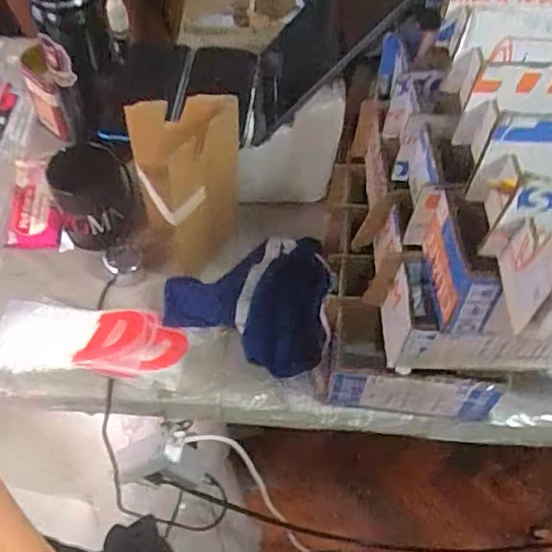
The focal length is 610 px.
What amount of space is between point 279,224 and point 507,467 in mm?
873

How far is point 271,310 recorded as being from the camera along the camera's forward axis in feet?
2.14

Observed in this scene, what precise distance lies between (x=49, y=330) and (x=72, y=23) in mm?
332

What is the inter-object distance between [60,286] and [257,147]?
0.911 ft

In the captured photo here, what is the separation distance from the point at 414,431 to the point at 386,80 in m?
0.35

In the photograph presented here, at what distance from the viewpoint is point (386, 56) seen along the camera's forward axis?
0.61 metres

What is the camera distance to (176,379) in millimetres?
628

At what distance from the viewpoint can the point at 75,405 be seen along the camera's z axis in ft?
2.03

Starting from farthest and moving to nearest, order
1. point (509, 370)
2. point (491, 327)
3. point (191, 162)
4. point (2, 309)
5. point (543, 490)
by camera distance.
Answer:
point (543, 490), point (2, 309), point (191, 162), point (509, 370), point (491, 327)

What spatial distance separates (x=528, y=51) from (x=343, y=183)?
0.947 feet

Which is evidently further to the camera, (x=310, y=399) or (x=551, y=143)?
(x=310, y=399)

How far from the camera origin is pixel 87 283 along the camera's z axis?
0.71m

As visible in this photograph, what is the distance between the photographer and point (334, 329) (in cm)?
61.8

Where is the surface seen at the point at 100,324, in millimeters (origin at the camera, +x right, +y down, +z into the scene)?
(-192, 53, 665)

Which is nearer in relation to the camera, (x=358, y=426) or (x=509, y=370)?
(x=509, y=370)

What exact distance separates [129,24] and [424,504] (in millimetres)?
1117

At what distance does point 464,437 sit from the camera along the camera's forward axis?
2.078ft

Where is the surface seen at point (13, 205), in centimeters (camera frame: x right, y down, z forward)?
(-32.7, -8.8, 76.0)

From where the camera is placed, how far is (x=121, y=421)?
2.699 feet

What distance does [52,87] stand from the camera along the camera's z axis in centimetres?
77.4

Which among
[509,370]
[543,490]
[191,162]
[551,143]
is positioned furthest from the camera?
[543,490]

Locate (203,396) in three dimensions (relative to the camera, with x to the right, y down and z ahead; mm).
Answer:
(-74, 123, 621)

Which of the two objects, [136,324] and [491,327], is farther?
[136,324]
